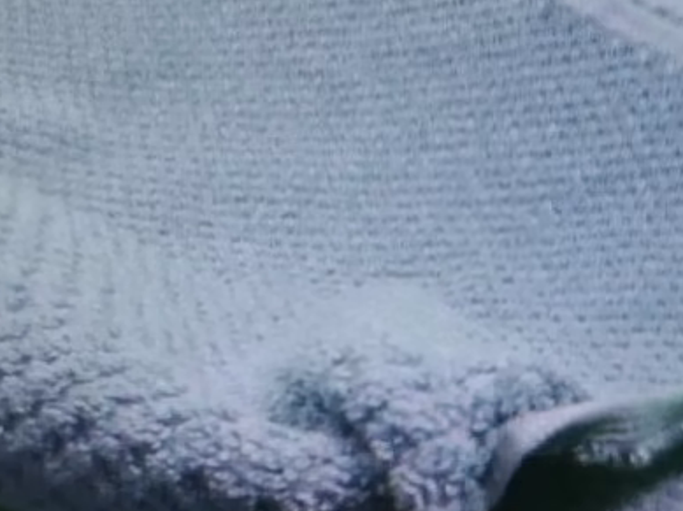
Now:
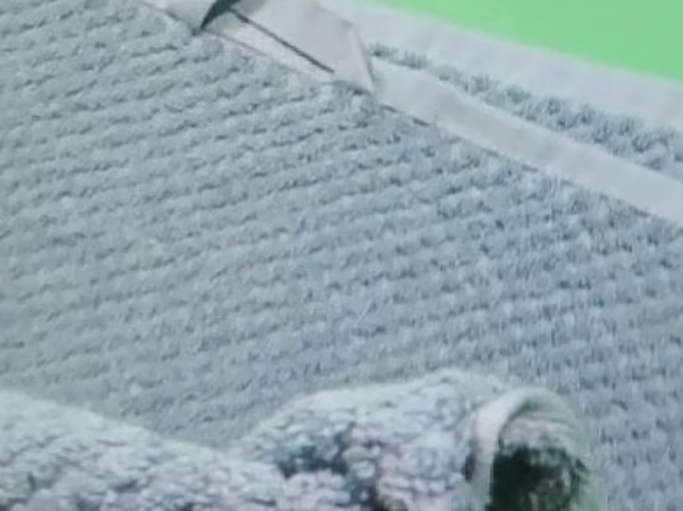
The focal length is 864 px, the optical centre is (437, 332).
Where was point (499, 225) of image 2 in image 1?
[645, 94]
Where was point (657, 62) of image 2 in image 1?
out of view
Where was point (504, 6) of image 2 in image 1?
out of view
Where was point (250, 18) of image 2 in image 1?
out of view
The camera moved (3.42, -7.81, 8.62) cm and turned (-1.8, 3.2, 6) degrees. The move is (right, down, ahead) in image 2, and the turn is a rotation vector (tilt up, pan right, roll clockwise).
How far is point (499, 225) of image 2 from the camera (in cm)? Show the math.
In image 1: (645, 94)
Lens distortion: small
Corrected for the turn = (645, 94) rotated by (1.8, -3.2, -6) degrees = (569, 49)
Shift in y = 49 - 225 = -176 px
Pixels from centre = 49 - 332 = -283 px
Depth = (focal length × move down - pixels from centre × move ahead) / shift = (864 × (-7.81) - (-283) × 8.62) / (-176) = (-6747.84 - (-2439.46)) / (-176) = -4308.38 / (-176) = 24.5 cm
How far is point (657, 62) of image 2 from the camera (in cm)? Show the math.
In image 1: out of view, so can't triangulate
Depth ≈ 27.1 cm
